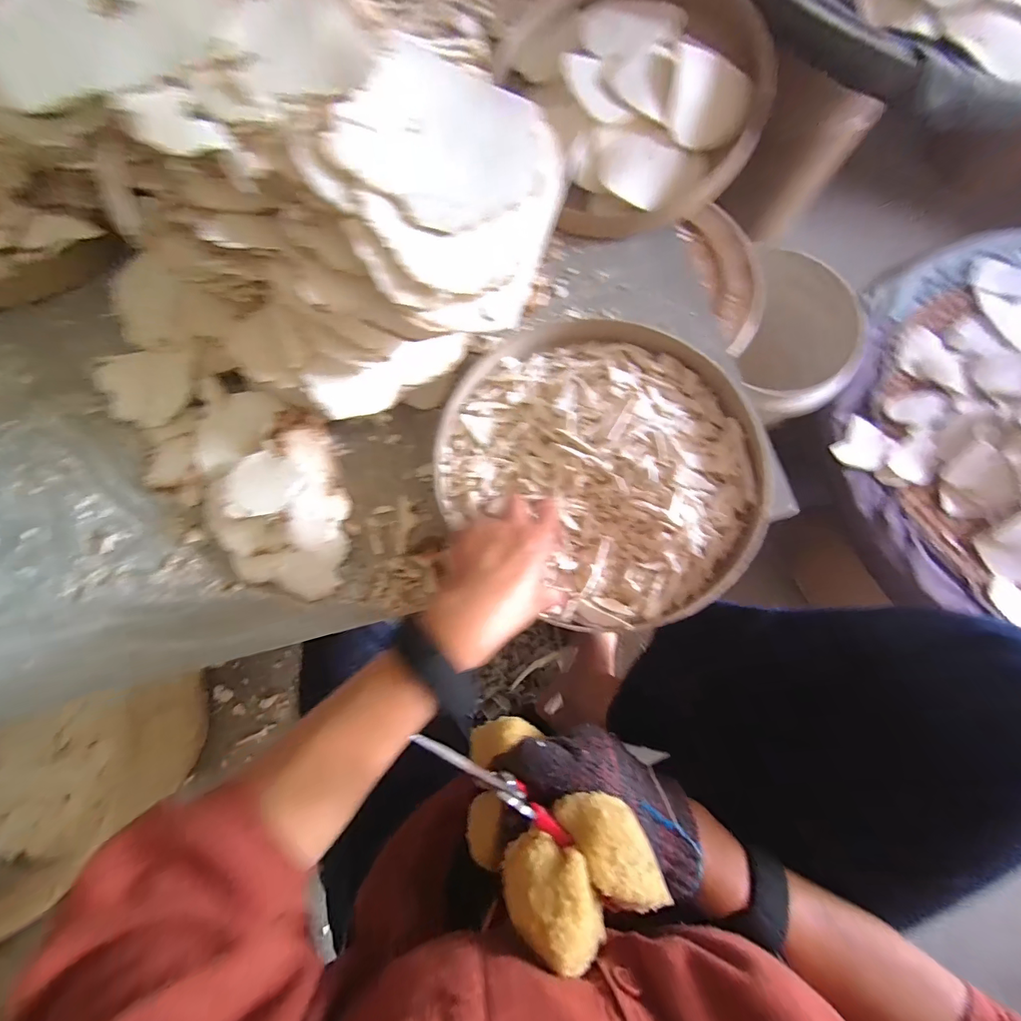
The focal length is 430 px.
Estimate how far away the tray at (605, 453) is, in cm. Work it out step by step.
Opposite edges: (433, 474), (774, 474)
True size ≈ 33.1 cm
Apparent size = 774 - 433 = 341 px
Depth = focal length * true size / apparent size = 430 * 33.1 / 341 = 41.7 cm
